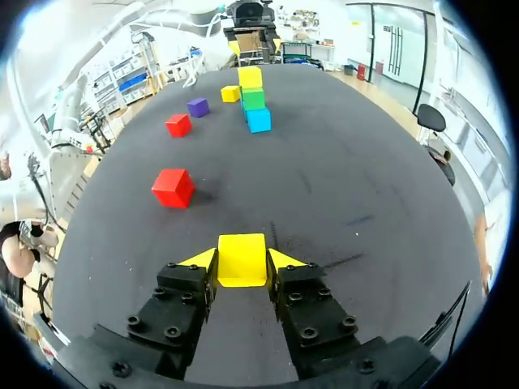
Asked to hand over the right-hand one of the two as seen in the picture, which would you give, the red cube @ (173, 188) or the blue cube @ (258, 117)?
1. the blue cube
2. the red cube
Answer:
1
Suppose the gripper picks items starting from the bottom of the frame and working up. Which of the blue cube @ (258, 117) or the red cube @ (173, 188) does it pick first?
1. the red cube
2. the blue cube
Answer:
1
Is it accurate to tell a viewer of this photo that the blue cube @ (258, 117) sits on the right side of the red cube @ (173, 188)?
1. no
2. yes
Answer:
2
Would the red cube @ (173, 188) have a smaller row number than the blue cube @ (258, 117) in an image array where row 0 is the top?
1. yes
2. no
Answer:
2
